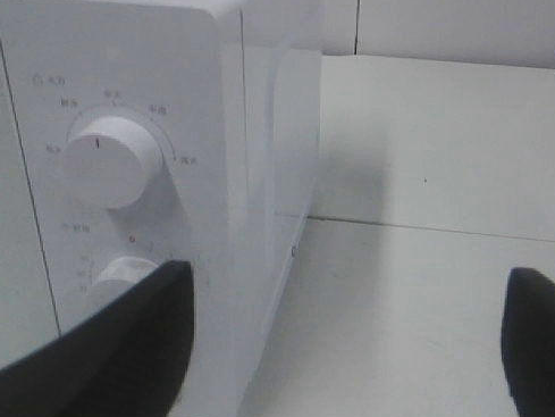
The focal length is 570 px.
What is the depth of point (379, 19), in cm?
98.1
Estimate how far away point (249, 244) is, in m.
0.31
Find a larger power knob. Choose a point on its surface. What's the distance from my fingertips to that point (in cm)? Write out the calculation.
Where the fingertips would meet: at (355, 305), depth ≈ 12.0 cm
Larger power knob: at (112, 159), depth ≈ 23.7 cm
Ahead = object depth − fingertip depth = 23.7 − 12.0 = 11.7 cm
Right of the fingertips ≈ -10.0 cm
Down from the fingertips ≈ -3.0 cm
Distance = √(ahead² + right² + down²) = √(11.7² + (-10.0)² + (-3.0)²) = 15.7 cm
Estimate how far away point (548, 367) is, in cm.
10.1
